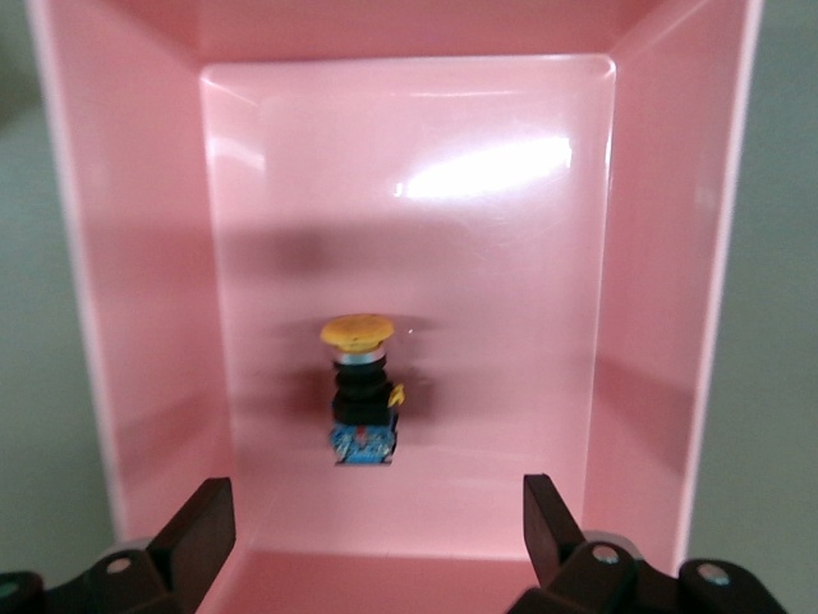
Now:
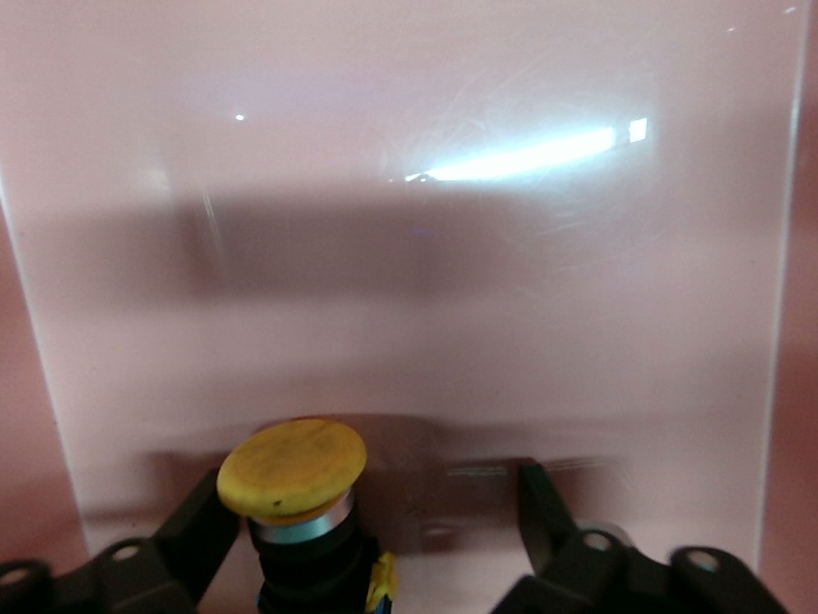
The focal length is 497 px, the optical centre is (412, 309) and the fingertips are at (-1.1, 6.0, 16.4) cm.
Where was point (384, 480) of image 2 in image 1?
[398, 351]
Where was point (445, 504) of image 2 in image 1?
[429, 368]
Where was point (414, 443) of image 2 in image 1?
[415, 333]
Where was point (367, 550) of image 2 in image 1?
[388, 383]
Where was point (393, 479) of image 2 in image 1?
[403, 351]
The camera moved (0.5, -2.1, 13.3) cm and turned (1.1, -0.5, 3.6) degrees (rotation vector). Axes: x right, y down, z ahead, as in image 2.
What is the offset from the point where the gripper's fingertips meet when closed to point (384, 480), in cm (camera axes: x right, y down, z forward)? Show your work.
Match in image 1: (398, 351)
Lens distortion: small
With the camera's turn undone = (398, 351) rotated by (-1.1, 0.5, -3.6) degrees = (405, 361)
Parallax in y = 361 - 480 = -119 px
Pixels from centre = 361 - 309 = 52 px
Depth = (focal length * move down - pixels from centre * move ahead) / parallax = (497 * (-2.1) - 52 * 13.3) / (-119) = (-1043.7 - 691.6) / (-119) = -1735.3 / (-119) = 14.6 cm
Right of the camera = (x - centre x) * depth / focal length = (384 - 412) * 14.6 / 497 = -0.8 cm
Down from the camera = (y - centre y) * depth / focal length = (480 - 309) * 14.6 / 497 = 5.0 cm
Offset = (right, down, depth) - fingertips = (-0.8, 5.0, 14.6) - (-1.1, 6.0, 16.4) = (0.3, -1.0, -1.8) cm
Would the fingertips close on that exact spot? maybe
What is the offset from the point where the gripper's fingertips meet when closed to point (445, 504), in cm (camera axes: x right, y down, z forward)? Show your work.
Match in image 1: (429, 368)
Lens distortion: small
With the camera's turn undone = (429, 368) rotated by (-1.1, 0.5, -3.6) degrees = (437, 376)
Parallax in y = 376 - 504 = -128 px
Pixels from centre = 376 - 309 = 67 px
Depth = (focal length * move down - pixels from centre * move ahead) / parallax = (497 * (-2.1) - 67 * 13.3) / (-128) = (-1043.7 - 891.1) / (-128) = -1934.8 / (-128) = 15.1 cm
Right of the camera = (x - centre x) * depth / focal length = (445 - 412) * 15.1 / 497 = 1.0 cm
Down from the camera = (y - centre y) * depth / focal length = (504 - 309) * 15.1 / 497 = 5.9 cm
Offset = (right, down, depth) - fingertips = (1.0, 5.9, 15.1) - (-1.1, 6.0, 16.4) = (2.1, -0.1, -1.3) cm
Would the fingertips close on that exact spot? maybe
